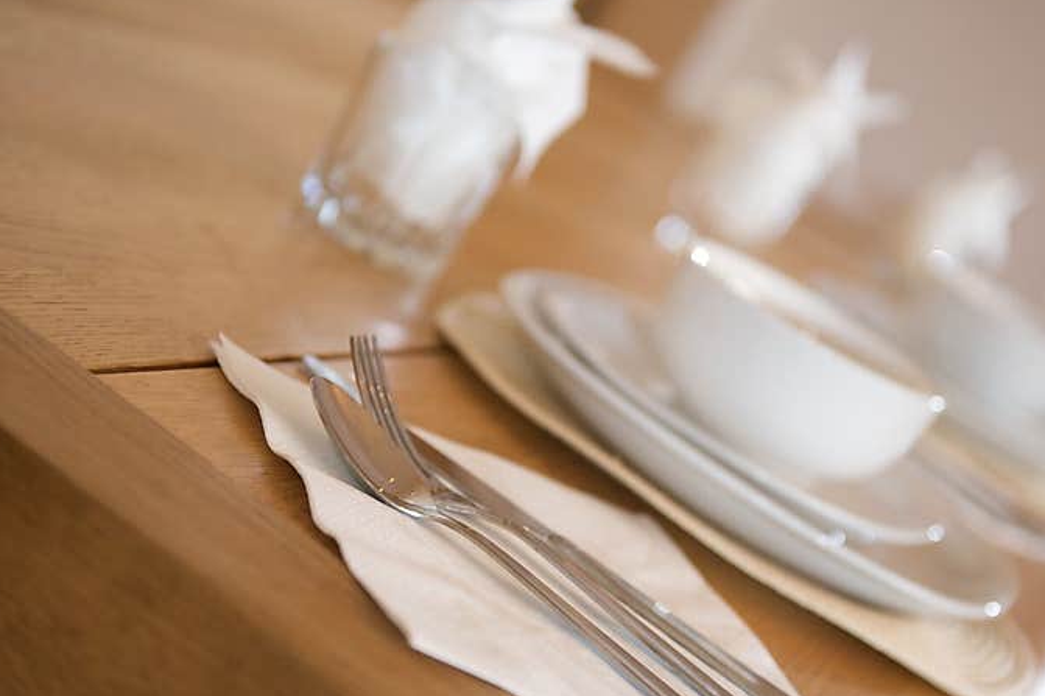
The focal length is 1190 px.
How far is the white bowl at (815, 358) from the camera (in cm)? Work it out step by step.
Edge pixels: (666, 288), (903, 457)
True size ~ 12.5 cm
Size in pixels = sqrt((903 - 666)**2 + (457 - 288)**2) = 291 px
Distance from the camera = focal length * true size / size in pixels = 1190 * 12.5 / 291 = 51.1 cm
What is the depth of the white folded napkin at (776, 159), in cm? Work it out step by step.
Edge pixels: (863, 50), (695, 223)
True size ~ 28.4 cm
Size in pixels = sqrt((863 - 695)**2 + (223 - 50)**2) = 241 px
Distance from the camera = focal length * true size / size in pixels = 1190 * 28.4 / 241 = 140.2 cm
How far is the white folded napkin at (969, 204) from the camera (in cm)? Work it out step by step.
Edge pixels: (904, 212), (1022, 212)
True size ~ 18.6 cm
Size in pixels = 1022 - 904 = 118 px
Distance from the camera = focal length * true size / size in pixels = 1190 * 18.6 / 118 = 187.6 cm
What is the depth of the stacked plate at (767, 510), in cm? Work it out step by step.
Edge pixels: (505, 304), (1016, 588)
True size ~ 25.0 cm
Size in pixels = sqrt((1016 - 505)**2 + (588 - 304)**2) = 585 px
Distance from the camera = focal length * true size / size in pixels = 1190 * 25.0 / 585 = 50.9 cm
